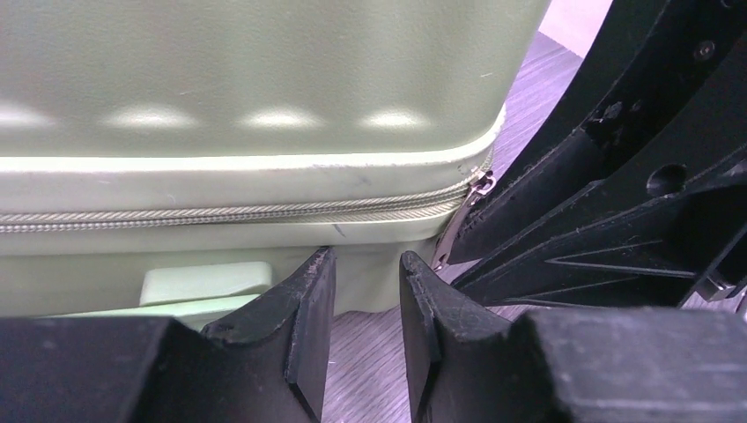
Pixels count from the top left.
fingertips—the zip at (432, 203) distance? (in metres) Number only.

0.036

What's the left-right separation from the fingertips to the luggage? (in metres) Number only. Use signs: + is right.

-0.033

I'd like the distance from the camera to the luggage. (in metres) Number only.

0.098

